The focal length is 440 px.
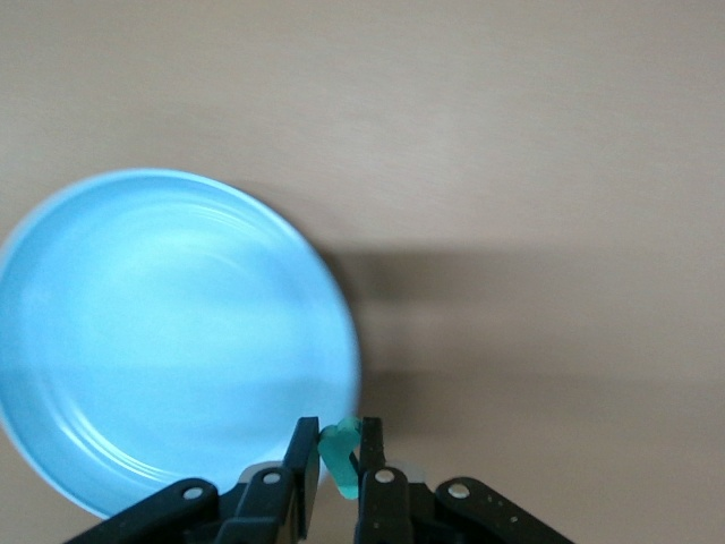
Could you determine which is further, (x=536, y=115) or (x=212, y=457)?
(x=212, y=457)

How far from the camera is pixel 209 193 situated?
21.5 centimetres

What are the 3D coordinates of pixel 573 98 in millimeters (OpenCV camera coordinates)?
(101, -87, 212)

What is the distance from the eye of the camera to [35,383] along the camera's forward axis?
244 mm

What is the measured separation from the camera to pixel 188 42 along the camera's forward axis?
0.22 m

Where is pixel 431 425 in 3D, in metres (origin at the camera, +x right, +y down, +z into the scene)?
(0.036, 0.083, 0.246)

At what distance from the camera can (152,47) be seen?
222 mm

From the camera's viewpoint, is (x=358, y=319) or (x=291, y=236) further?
(x=358, y=319)

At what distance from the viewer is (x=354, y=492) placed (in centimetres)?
14.8

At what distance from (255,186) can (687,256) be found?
0.22m

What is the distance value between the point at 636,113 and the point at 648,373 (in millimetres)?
134

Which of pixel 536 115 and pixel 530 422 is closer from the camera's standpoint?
pixel 536 115

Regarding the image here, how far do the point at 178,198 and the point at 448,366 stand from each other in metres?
0.17

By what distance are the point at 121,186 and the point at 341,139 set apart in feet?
0.37

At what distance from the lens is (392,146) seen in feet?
0.73

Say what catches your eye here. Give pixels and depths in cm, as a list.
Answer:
- empty blue plate (136, 340): 24.4 cm
- teal letter (342, 455): 14.6 cm

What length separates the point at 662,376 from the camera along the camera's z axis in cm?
23.2

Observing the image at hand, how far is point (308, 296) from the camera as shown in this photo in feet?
0.73
